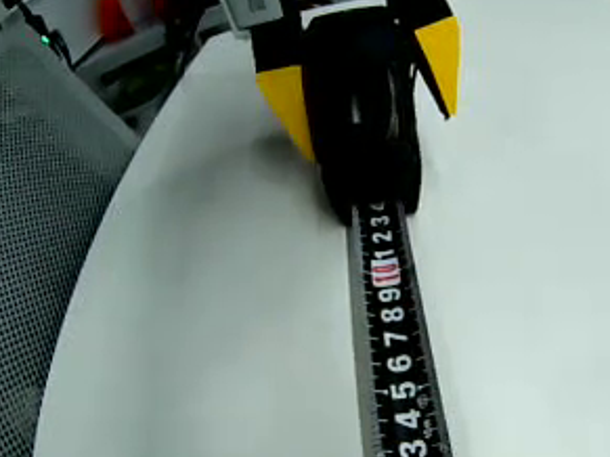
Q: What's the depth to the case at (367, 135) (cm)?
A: Roughly 18.9 cm.
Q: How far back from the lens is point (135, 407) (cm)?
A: Roughly 16.4 cm.
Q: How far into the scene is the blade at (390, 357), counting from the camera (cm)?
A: Roughly 14.0 cm.
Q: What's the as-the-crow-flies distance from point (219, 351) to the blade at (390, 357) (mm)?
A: Roughly 70 mm.
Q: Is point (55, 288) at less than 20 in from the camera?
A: Yes.
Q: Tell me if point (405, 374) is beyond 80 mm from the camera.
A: Yes.
